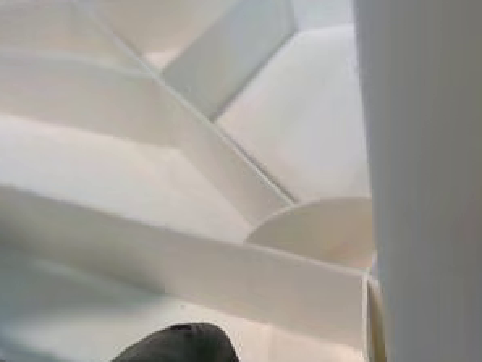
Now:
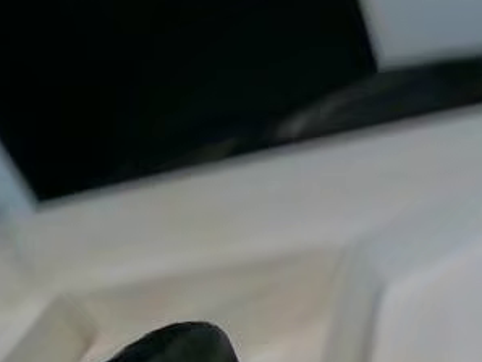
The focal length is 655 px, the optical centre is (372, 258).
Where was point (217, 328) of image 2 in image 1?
on the gripper
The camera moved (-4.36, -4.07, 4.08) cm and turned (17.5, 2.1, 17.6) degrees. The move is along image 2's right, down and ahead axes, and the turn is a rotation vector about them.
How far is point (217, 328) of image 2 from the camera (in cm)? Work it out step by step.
Match in image 1: it moves with the camera, so can't triangulate
Estimated depth ≈ 9.9 cm
